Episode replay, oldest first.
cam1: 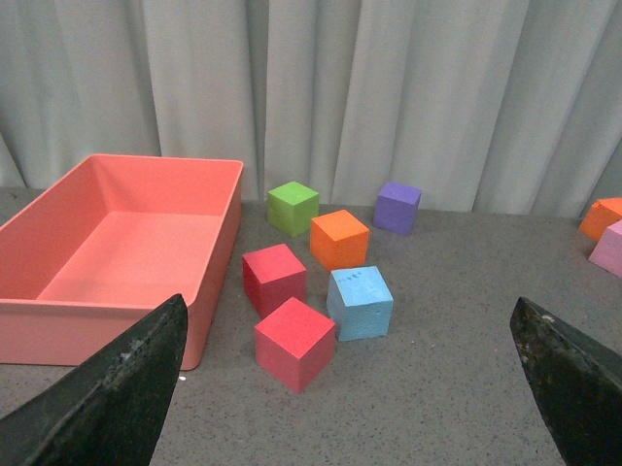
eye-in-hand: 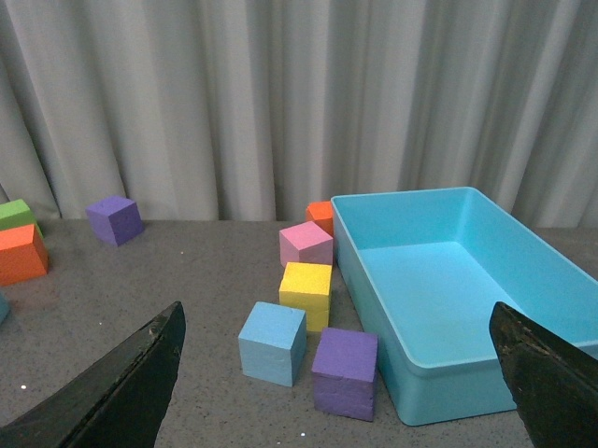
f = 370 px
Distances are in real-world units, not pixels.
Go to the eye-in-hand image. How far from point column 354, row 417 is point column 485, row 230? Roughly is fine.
35 cm
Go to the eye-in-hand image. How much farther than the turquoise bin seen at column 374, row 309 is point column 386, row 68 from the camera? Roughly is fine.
20 cm behind.
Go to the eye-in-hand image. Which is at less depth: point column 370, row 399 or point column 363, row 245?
The nearer one is point column 370, row 399.
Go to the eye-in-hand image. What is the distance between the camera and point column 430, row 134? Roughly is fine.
68 cm.
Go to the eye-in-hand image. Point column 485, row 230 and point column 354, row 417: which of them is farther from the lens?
It's point column 485, row 230.
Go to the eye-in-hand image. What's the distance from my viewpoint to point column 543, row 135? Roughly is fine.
The depth is 65 cm.
